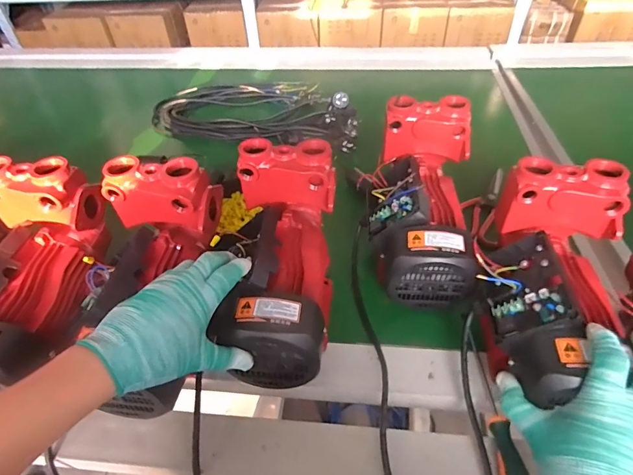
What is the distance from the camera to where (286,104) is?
0.96 meters

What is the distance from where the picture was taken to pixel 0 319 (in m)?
0.43

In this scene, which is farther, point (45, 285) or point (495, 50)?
point (495, 50)

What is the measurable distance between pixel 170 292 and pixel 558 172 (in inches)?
16.89

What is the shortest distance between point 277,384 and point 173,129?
0.67 metres

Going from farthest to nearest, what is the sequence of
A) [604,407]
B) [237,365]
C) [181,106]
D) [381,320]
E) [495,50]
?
[495,50]
[181,106]
[381,320]
[237,365]
[604,407]

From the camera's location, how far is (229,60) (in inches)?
45.22

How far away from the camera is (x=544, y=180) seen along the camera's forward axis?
0.44 m

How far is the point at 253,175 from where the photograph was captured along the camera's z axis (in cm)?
49.4

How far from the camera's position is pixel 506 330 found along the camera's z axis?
1.386 ft

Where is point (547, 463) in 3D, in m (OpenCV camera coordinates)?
(0.201, 0.197, 0.347)

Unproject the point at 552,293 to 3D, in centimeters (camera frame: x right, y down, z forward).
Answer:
(24.2, 5.7, 40.8)

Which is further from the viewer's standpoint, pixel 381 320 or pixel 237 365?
pixel 381 320

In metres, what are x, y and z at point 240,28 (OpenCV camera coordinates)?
(-0.485, -1.344, 2.560)

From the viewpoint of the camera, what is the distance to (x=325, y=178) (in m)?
0.48

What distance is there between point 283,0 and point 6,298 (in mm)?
2580

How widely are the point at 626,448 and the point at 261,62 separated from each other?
3.758 ft

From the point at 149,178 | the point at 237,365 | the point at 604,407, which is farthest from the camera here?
the point at 149,178

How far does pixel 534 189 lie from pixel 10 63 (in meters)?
1.45

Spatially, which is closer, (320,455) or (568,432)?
(568,432)

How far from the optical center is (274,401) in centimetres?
113.4

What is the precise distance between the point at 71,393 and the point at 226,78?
101.0 centimetres

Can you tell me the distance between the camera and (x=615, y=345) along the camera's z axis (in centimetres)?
34.9
